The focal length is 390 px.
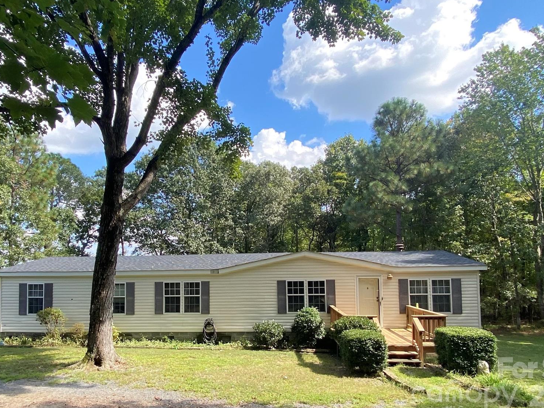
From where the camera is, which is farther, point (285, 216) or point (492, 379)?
point (285, 216)

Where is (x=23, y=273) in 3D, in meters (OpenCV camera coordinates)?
(-8.91, 2.48, 13.51)

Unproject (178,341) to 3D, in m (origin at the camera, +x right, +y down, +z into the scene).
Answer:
(-3.19, 4.65, 13.14)

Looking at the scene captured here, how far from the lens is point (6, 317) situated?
1354cm

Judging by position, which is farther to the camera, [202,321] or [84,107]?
[202,321]

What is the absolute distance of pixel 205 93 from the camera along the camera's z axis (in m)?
8.69

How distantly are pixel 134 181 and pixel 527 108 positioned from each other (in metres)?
22.1

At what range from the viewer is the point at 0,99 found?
3966 millimetres

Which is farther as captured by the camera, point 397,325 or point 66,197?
point 66,197

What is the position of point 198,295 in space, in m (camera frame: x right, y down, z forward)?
(-2.59, 3.20, 13.65)

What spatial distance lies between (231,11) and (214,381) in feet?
27.2

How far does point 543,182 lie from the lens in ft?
70.6

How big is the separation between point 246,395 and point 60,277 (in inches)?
397

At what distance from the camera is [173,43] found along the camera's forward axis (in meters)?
8.82

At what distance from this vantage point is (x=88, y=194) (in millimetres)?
28383

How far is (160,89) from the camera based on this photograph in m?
9.32

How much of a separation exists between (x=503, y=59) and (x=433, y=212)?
7.96m

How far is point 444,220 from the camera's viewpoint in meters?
20.6

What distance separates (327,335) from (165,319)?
559cm

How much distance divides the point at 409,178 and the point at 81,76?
21.2 meters

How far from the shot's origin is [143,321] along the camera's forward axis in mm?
13556

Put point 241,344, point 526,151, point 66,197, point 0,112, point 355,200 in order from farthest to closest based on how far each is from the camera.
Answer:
point 66,197, point 355,200, point 526,151, point 241,344, point 0,112

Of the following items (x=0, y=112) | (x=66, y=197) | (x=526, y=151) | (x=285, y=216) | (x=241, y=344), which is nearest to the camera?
(x=0, y=112)
